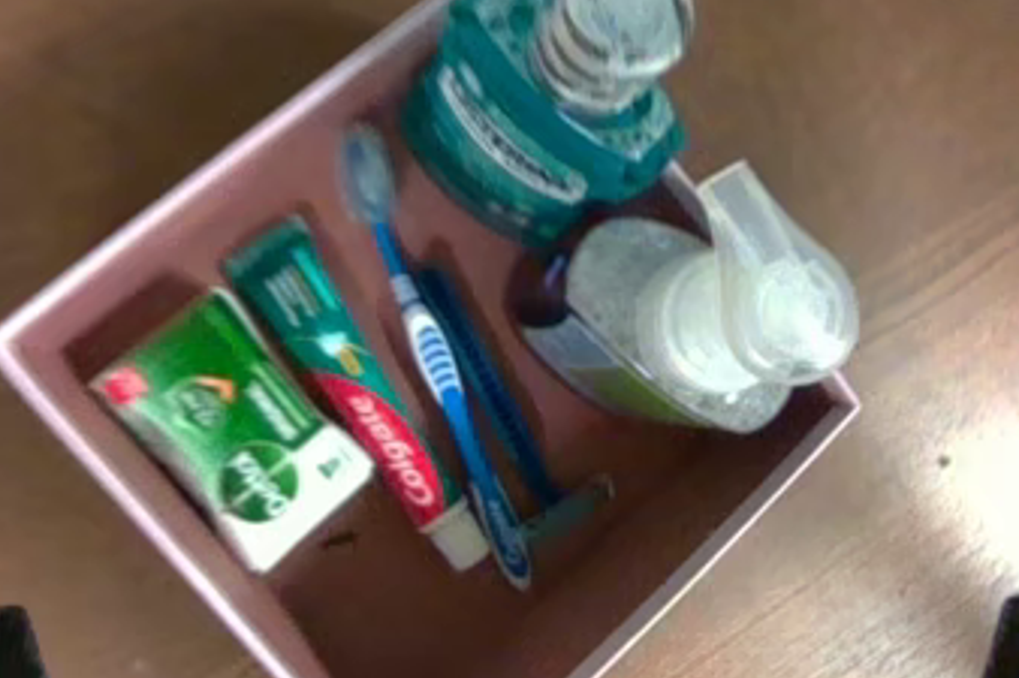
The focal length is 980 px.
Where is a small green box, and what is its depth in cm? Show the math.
Pixel: (236, 429)
Endpoints: (151, 331), (322, 526)
Apparent span = √((322 − 151)² + (526 − 331)²) = 259 px
Actual span ≈ 9.1 cm
Depth = focal length × actual span ÷ apparent span = 980 × 9.1 ÷ 259 = 34.4 cm
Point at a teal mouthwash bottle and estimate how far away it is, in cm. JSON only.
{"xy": [538, 100], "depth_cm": 26.2}
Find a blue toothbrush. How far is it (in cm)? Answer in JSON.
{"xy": [447, 372], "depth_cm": 37.9}
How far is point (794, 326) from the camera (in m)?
0.24
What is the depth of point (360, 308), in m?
0.39
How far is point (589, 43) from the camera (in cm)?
22.5
